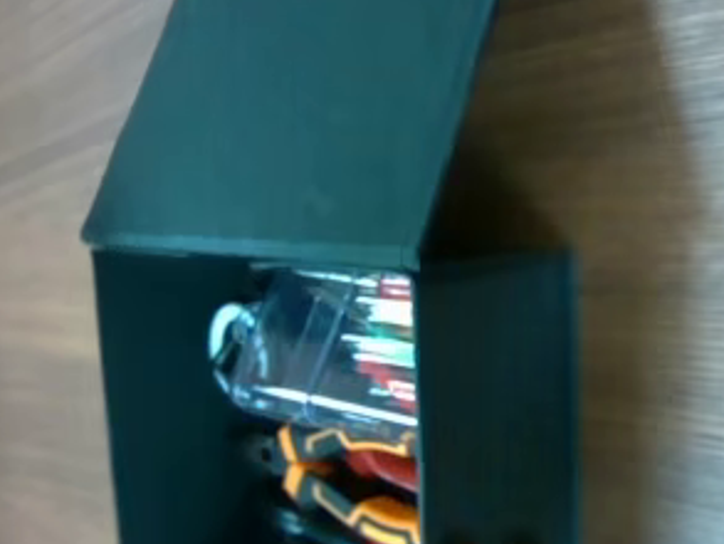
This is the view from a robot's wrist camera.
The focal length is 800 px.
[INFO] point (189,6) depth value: 375 mm.
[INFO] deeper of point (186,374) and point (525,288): Point (186,374).
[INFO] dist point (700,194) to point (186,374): 249 mm.
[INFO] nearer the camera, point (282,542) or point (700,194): Point (700,194).
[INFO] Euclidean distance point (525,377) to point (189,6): 233 mm.
